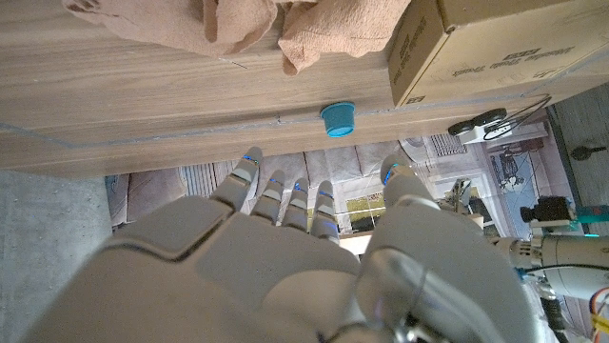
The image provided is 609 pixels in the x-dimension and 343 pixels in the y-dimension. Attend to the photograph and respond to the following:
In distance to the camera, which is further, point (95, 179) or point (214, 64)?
point (95, 179)

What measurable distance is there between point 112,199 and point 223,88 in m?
0.634

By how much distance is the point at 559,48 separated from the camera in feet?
0.684

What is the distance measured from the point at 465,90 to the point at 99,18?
0.392 metres

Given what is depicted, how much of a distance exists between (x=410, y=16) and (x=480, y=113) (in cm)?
49.1

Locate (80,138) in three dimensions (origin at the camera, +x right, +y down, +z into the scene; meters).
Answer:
(-0.439, -0.072, 0.408)

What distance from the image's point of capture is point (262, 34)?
0.210 meters

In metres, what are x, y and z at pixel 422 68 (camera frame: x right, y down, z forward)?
(0.114, -0.103, 0.212)

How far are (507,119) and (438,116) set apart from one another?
26.9 centimetres

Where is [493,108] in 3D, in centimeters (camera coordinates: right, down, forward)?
(46.7, -16.5, 53.5)

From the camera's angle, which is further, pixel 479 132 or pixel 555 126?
pixel 555 126

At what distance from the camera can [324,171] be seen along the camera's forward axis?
0.739m

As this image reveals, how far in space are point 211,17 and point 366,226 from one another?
2.162ft

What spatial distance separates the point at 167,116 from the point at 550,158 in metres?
1.247

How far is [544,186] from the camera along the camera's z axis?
0.799 m

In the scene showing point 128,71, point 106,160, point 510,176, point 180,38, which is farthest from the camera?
point 510,176

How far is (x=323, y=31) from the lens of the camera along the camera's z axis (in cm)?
17.9

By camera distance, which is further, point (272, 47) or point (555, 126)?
point (555, 126)

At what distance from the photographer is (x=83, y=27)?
0.198 metres

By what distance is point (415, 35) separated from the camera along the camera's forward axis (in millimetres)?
216

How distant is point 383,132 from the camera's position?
2.005ft

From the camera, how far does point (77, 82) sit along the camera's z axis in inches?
10.48

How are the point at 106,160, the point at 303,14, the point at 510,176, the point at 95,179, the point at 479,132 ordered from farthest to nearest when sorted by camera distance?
the point at 510,176, the point at 95,179, the point at 479,132, the point at 106,160, the point at 303,14
